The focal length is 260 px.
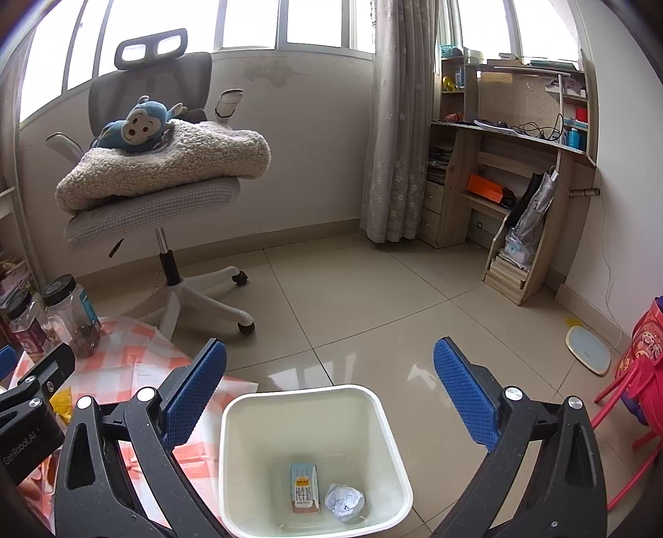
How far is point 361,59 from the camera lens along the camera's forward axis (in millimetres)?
1087

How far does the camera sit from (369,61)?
3.628 ft

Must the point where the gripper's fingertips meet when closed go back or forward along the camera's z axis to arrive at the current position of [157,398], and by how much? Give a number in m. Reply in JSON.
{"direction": "back", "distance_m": 0.068}

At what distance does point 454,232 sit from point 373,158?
2.223 feet

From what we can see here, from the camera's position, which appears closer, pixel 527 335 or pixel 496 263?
pixel 527 335

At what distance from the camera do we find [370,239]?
1399 mm

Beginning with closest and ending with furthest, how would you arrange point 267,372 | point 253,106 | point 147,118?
point 147,118, point 267,372, point 253,106

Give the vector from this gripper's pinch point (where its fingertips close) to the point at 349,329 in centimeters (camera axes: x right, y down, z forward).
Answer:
(6.0, 16.6, 73.1)

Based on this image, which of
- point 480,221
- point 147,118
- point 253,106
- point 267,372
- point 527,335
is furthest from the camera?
point 480,221

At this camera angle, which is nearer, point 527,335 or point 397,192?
point 527,335

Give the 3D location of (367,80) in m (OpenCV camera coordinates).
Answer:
(0.206, -1.097, 1.164)

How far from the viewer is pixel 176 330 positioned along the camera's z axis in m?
0.800

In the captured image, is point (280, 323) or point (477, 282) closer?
point (280, 323)

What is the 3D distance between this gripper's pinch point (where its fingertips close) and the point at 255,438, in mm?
359

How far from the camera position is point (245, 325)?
30.78 inches

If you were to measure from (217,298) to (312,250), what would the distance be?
1.907ft

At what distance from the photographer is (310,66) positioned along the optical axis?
1.019 metres

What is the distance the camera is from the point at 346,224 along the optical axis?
5.055 ft

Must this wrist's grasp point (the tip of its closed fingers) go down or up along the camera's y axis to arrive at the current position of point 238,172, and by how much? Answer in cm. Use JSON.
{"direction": "up", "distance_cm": 27.2}

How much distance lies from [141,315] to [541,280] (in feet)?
5.814

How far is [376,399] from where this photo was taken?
1.095ft

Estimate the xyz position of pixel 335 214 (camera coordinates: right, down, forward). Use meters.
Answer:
(0.020, -0.334, 1.499)

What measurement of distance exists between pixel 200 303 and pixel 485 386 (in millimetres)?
860

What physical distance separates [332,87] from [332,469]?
1.572 m

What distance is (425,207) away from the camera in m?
1.387

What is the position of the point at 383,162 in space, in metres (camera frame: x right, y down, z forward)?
(0.250, -0.528, 1.146)

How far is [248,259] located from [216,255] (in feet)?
0.657
